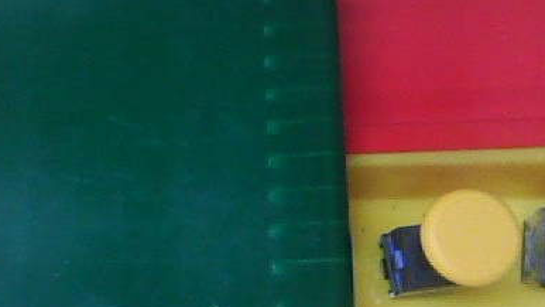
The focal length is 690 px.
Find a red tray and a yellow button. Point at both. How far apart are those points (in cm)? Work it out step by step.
Red tray: at (487, 9), depth ≈ 38.1 cm
Yellow button: at (469, 231), depth ≈ 27.0 cm
Gap across the image ≈ 12.8 cm
Depth gap = 38.1 − 27.0 = 11.1 cm
Straight-line distance = √(gap across the image² + depth gap²) = √(12.8² + 11.1²) = 16.9 cm
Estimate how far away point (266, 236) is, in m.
0.280
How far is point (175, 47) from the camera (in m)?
0.301
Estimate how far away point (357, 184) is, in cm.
34.3
